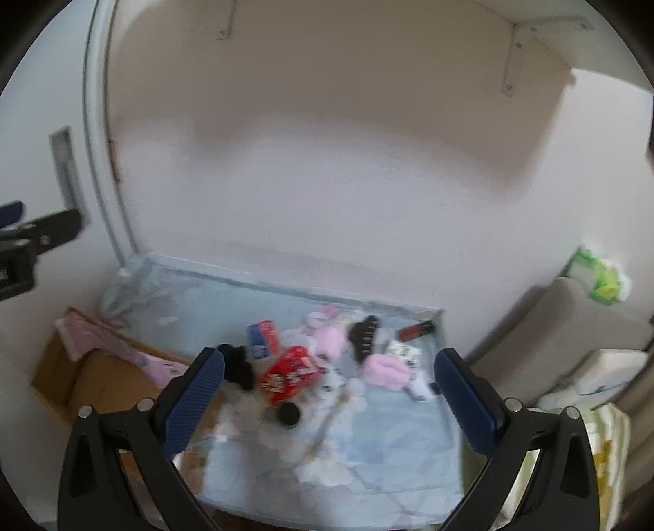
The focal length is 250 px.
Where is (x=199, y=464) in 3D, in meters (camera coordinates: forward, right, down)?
(0.235, -0.167, 0.254)

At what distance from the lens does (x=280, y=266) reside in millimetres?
431

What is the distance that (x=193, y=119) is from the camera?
28.6cm

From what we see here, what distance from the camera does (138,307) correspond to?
0.39 metres

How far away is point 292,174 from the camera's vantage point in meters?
0.32

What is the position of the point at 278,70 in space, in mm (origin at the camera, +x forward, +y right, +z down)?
(237, -58, -256)

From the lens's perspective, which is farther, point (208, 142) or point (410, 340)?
point (410, 340)

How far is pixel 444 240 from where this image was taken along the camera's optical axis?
1.168 feet

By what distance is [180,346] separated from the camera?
1.177ft

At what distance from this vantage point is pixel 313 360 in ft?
1.08

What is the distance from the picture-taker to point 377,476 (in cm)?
25.5

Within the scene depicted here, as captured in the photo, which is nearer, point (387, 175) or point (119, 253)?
point (387, 175)

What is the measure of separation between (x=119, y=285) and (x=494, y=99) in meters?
0.73

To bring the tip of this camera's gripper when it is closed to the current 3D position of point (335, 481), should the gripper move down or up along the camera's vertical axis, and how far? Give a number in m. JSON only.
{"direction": "down", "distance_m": 0.233}

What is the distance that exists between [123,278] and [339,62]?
561 mm

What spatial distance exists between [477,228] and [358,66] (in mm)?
285

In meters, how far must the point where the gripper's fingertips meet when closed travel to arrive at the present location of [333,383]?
0.24

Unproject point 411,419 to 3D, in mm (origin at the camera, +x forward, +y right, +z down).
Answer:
(320, 130, 217)

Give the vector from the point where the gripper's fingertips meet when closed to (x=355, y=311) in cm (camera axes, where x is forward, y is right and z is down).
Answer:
(33.2, 5.5, 3.0)

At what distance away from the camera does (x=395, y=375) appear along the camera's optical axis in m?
0.34

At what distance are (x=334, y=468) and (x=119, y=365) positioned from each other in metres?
0.39

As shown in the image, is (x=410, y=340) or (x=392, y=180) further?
(x=410, y=340)

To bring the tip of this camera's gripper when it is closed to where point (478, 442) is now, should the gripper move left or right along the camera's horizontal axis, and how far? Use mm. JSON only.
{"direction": "right", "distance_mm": 51}

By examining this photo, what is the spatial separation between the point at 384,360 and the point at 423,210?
223mm

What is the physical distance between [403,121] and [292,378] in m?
0.36
